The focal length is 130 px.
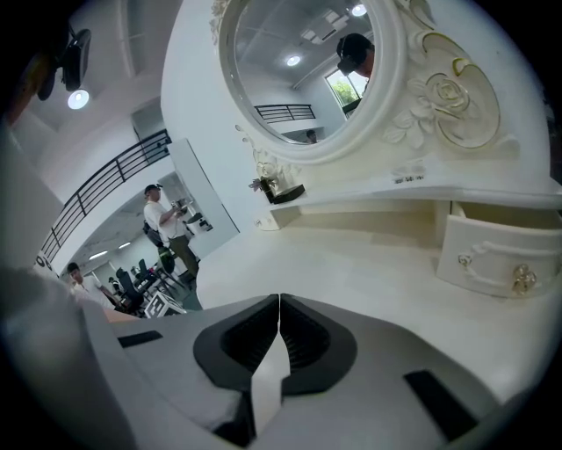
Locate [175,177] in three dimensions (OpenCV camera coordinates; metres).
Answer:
(-2.879, -1.349, 2.892)

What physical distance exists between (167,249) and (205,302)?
210.0 cm

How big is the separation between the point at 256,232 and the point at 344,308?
446 millimetres

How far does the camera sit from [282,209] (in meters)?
0.43

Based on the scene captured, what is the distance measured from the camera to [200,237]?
1408 mm

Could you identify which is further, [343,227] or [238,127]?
[238,127]

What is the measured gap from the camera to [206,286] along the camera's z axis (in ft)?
1.08

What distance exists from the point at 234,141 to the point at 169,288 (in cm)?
320.0

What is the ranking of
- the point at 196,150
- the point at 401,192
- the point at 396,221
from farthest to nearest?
the point at 196,150 > the point at 396,221 > the point at 401,192

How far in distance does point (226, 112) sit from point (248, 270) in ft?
2.14

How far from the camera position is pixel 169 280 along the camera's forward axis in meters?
2.21

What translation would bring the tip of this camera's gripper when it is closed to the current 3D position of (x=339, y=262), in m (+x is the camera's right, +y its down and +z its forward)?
(0.100, 0.003, 0.091)

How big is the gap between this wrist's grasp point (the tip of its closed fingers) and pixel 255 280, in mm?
170

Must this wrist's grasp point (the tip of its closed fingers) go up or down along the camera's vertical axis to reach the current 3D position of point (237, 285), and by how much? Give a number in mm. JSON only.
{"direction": "down", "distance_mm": 77}

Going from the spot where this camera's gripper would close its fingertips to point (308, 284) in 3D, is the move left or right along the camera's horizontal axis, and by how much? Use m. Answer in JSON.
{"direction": "right", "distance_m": 0.049}

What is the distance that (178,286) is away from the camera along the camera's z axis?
2.31 m

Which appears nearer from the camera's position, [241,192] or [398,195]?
[398,195]

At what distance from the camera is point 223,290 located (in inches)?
11.00

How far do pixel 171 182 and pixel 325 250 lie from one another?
4222 millimetres

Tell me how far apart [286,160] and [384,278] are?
14.56 inches

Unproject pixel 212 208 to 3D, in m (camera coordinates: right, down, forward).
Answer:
(-0.828, -0.226, 1.469)

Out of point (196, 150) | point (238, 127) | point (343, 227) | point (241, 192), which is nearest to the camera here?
point (343, 227)

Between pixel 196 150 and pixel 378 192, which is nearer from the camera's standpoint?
pixel 378 192

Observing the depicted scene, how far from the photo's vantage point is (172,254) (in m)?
1.75

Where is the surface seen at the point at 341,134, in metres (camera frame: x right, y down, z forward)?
(0.117, -0.182, 0.212)

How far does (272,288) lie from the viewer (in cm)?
21.7

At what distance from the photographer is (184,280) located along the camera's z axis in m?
2.19
